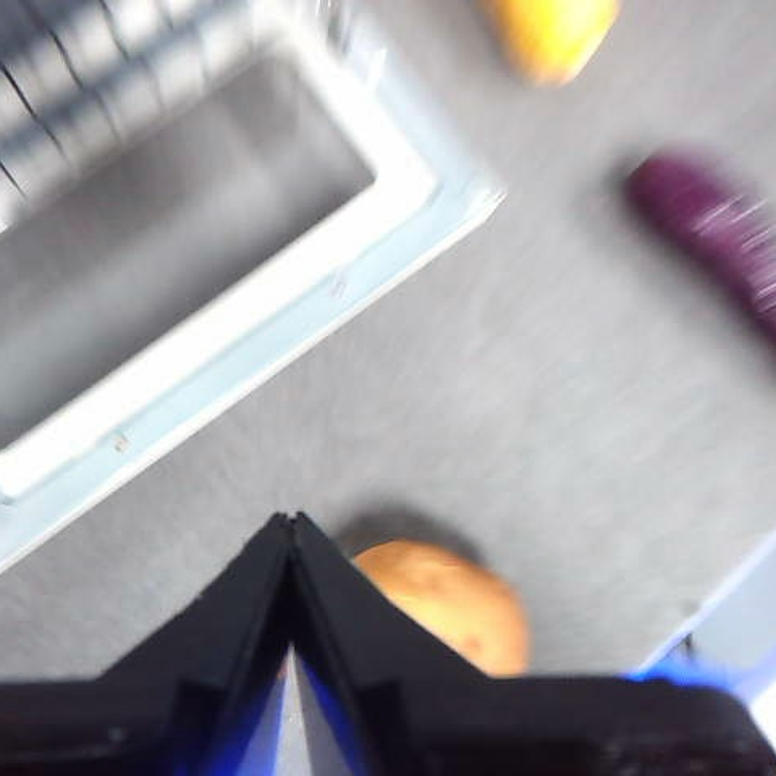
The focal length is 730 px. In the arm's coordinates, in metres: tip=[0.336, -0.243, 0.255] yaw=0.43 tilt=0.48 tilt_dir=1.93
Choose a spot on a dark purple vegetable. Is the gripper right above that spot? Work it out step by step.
Dark purple vegetable: pixel (699, 209)
Spot straight below the gripper: (275, 509)
Gap right in the image ≈ 0.206 m
Gap up in the image ≈ 0.144 m
Image right, in the arm's axes = (cos(yaw), sin(yaw)) = (cos(0.43), sin(0.43)) = (0.909, 0.417)
Image up, in the arm's axes = (-sin(yaw), cos(yaw)) = (-0.417, 0.909)
Move = gap right × image right + gap up × image up = 0.206 × (0.909, 0.417) + 0.144 × (-0.417, 0.909) = (0.127, 0.217) m
Goal = tip + move = (0.336, -0.243) + (0.127, 0.217) = (0.463, -0.026) m
Length of the move = √(0.127² + 0.217²) = 0.251 m
Lined up (within 0.02 m)? 0.251 ≥ 0.02, so no
